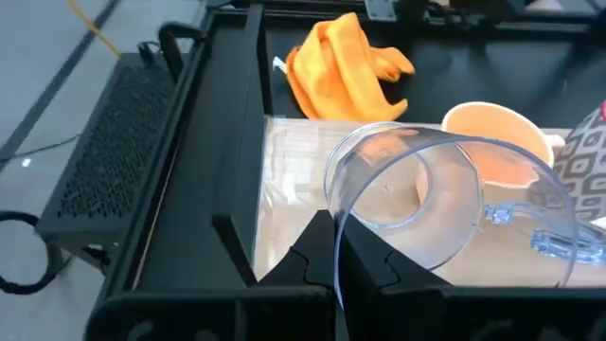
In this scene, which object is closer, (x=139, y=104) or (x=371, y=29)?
(x=371, y=29)

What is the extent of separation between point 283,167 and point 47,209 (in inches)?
23.94

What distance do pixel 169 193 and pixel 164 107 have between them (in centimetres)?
50.5

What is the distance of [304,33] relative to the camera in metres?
0.57

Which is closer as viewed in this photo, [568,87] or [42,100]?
[568,87]

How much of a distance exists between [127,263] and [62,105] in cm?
175.3

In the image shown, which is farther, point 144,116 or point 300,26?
point 144,116

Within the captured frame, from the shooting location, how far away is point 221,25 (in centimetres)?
58.4

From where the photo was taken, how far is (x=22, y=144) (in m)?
1.43

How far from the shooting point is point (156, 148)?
38.5 centimetres

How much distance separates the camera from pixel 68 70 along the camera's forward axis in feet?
5.77

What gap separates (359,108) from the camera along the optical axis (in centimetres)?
43.3

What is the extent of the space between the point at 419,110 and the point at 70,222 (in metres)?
0.70

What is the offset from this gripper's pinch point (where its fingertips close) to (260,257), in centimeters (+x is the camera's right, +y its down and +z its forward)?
(-5.1, 5.7, 17.0)

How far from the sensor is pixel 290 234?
0.962ft

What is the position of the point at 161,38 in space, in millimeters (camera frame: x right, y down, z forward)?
(-254, -239, 536)

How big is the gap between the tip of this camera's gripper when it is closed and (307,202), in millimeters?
206

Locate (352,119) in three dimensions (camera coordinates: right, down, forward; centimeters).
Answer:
(6.5, -7.4, 41.9)

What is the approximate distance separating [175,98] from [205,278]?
0.27m

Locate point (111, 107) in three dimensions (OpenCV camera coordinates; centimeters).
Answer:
(-51.0, -17.4, 79.9)

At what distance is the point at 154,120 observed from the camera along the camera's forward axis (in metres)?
0.76

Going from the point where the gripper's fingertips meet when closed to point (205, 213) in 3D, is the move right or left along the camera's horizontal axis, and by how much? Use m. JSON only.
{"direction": "left", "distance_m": 0.125}

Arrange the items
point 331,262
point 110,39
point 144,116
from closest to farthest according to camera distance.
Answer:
point 331,262
point 144,116
point 110,39

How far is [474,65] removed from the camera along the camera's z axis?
1.767 ft

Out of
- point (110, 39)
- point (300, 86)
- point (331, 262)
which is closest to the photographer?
point (331, 262)

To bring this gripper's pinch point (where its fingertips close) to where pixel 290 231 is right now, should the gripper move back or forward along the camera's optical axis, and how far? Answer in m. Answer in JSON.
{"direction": "forward", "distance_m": 0.186}

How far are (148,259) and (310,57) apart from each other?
34.6 centimetres
